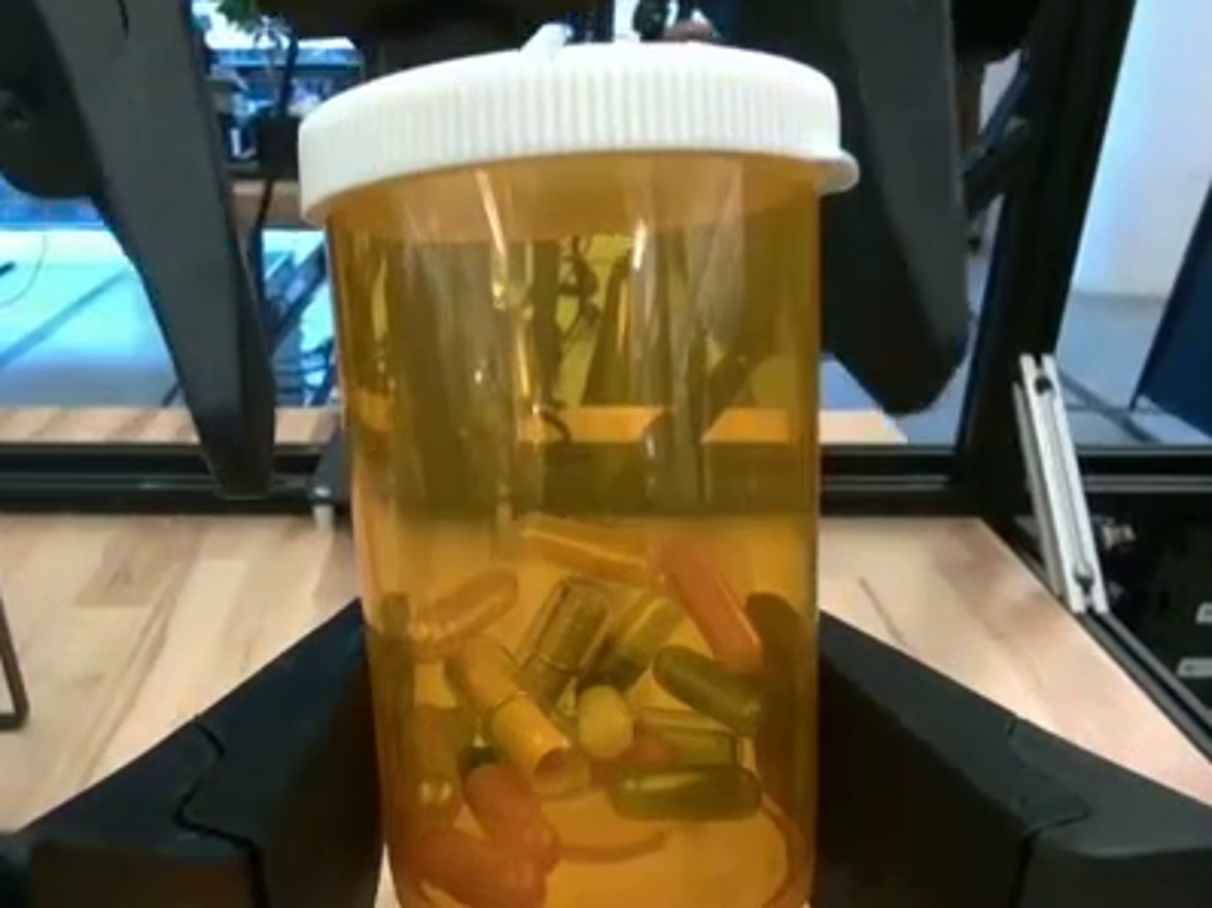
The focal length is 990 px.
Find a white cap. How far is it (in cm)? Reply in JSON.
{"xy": [567, 117], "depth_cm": 7.1}
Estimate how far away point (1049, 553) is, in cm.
54.8
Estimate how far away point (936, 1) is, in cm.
10.2
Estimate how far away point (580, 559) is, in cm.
7.7
